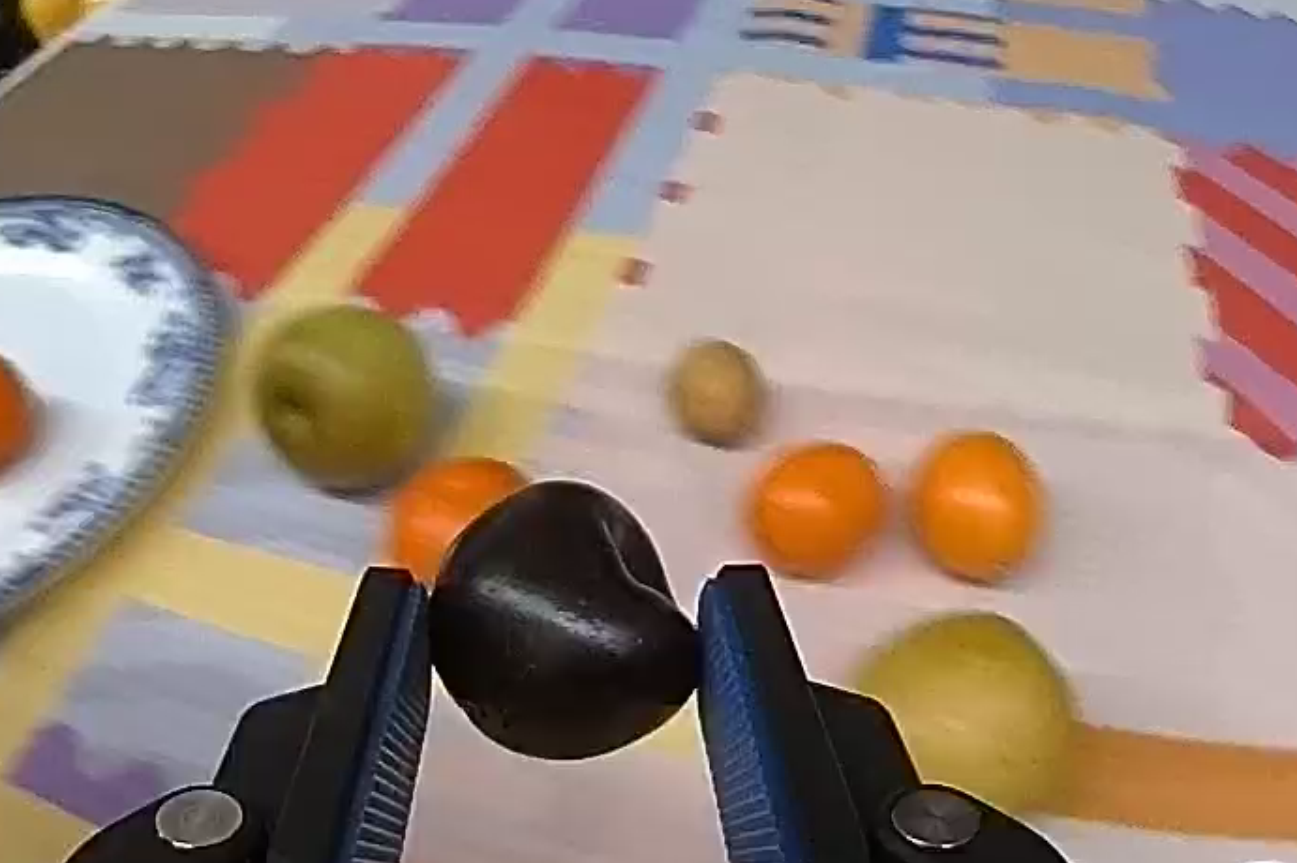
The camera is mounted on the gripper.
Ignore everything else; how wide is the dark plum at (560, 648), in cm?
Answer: 2.6 cm.
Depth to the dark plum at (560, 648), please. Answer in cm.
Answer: 11.2 cm.
